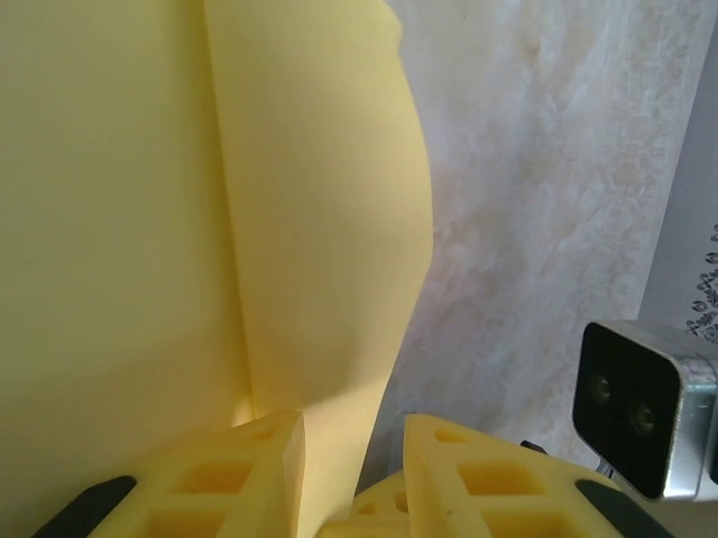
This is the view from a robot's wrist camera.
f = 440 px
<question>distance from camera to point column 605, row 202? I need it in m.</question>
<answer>0.298 m</answer>
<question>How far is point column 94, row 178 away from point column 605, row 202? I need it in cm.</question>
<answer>31.2 cm</answer>
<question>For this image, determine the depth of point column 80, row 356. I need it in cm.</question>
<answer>8.0 cm</answer>
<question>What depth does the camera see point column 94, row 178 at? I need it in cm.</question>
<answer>7.6 cm</answer>
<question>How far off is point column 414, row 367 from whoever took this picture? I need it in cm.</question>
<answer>16.6 cm</answer>
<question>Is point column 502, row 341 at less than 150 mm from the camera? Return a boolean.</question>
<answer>false</answer>
